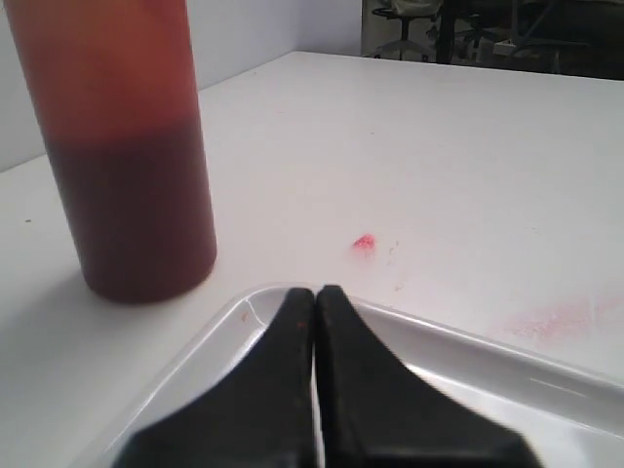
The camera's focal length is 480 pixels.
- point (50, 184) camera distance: 37.3 cm
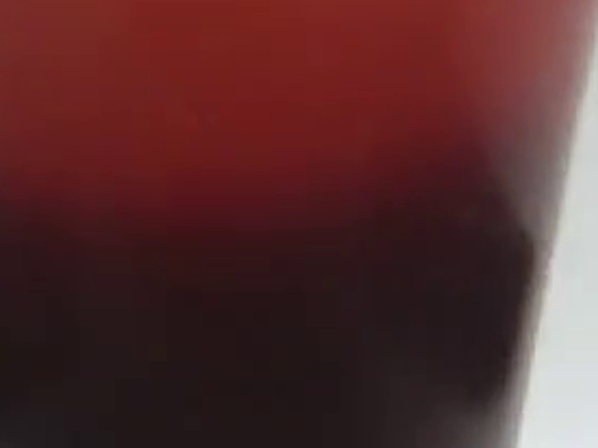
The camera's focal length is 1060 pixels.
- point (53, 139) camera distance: 7.9 cm
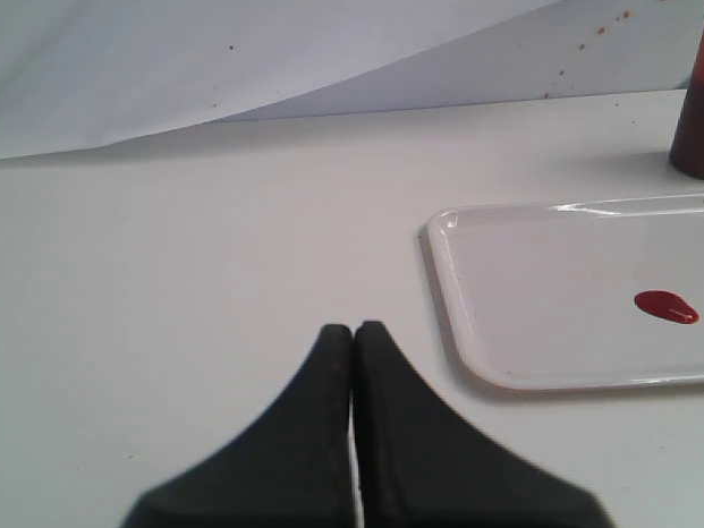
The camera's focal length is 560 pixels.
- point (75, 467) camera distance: 31.4 cm
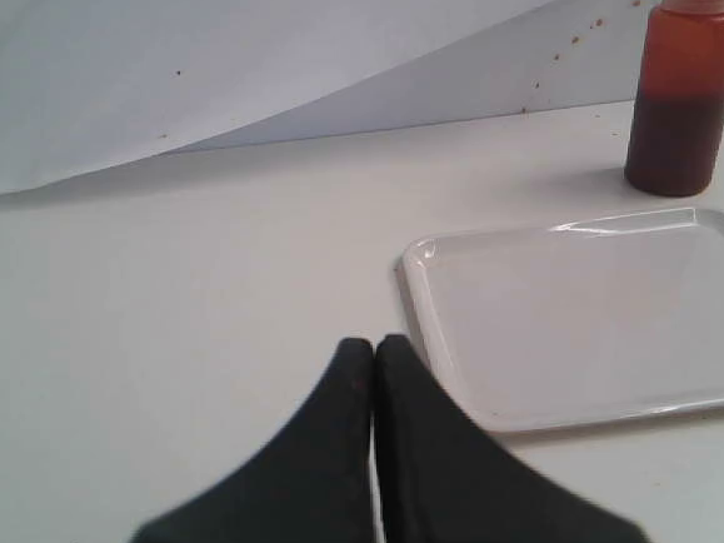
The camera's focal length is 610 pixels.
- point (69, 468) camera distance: 34.8 cm
